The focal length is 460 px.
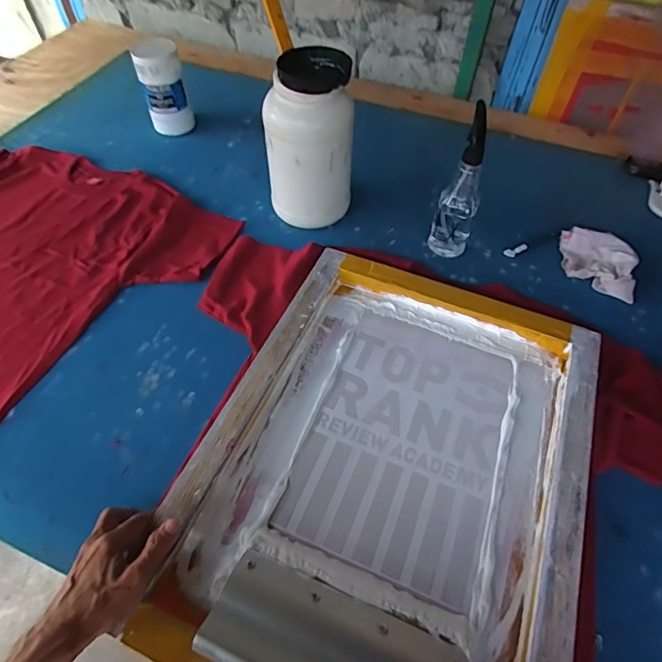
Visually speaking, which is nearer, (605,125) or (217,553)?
(217,553)

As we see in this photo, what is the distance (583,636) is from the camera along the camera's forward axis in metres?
0.467

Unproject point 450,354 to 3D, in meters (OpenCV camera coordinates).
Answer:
(0.186, 0.036, 0.706)

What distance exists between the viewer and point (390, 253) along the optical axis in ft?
2.775

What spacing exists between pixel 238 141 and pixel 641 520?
40.58 inches

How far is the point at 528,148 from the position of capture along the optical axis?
1062 millimetres

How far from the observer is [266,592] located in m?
0.474

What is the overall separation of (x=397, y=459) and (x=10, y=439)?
52.7 centimetres

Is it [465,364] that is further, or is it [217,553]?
[465,364]

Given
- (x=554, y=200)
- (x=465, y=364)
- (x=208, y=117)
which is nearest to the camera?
(x=465, y=364)

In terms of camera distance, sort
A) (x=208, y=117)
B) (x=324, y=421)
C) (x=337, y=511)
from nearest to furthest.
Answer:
(x=337, y=511) < (x=324, y=421) < (x=208, y=117)

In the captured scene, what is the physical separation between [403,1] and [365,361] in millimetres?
1065

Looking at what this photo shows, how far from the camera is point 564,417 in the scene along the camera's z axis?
0.621 metres

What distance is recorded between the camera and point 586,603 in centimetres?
48.9

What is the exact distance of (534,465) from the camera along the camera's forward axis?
1.983ft

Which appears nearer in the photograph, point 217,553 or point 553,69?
point 217,553

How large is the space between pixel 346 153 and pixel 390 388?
0.406 metres

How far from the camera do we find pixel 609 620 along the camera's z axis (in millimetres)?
507

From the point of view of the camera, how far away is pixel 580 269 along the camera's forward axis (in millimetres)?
813

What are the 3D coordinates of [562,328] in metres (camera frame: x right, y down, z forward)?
(0.361, -0.003, 0.709)

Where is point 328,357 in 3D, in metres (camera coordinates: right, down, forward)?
(-0.003, 0.040, 0.700)

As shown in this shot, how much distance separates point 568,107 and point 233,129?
2.791 ft

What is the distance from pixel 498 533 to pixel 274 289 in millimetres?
491
